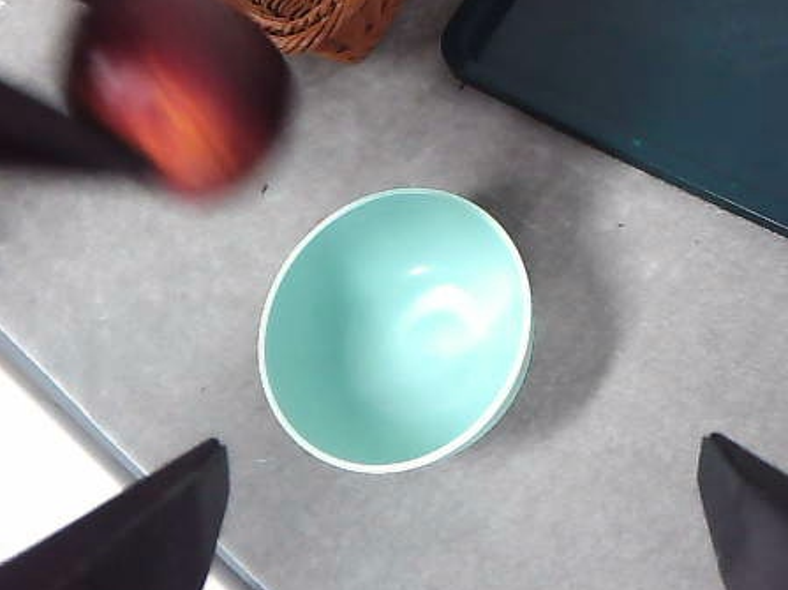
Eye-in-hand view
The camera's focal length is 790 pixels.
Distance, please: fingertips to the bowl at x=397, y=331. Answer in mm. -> Roughly 258 mm.
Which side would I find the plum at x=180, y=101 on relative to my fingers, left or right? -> Left, that's it.
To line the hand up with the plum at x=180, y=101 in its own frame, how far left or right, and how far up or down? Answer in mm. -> It's 56 mm to the left and 47 mm up in the gripper's frame.
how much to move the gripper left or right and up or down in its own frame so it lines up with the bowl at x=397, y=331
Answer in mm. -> The in-plane displacement from the gripper axis to the bowl at x=397, y=331 amounts to 32 mm to the left and 92 mm down.
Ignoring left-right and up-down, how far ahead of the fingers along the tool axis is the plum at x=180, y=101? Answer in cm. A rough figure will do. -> The plum at x=180, y=101: 5 cm.
